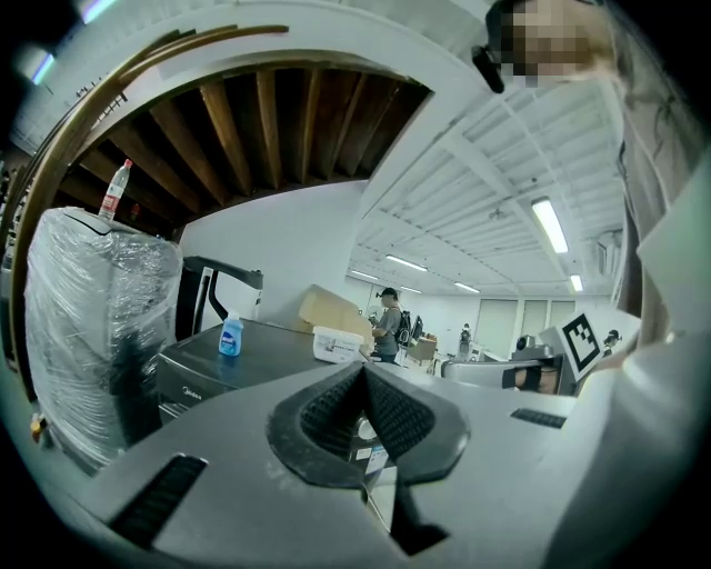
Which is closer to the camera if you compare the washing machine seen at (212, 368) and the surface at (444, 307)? the washing machine seen at (212, 368)
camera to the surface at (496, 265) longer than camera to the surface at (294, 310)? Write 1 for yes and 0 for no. 1
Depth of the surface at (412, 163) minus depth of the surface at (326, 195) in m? -0.41 meters
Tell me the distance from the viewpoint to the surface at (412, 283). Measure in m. 5.05 meters
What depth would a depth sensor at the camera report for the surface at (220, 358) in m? 0.31 meters
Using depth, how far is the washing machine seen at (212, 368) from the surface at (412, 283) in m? 5.19 meters
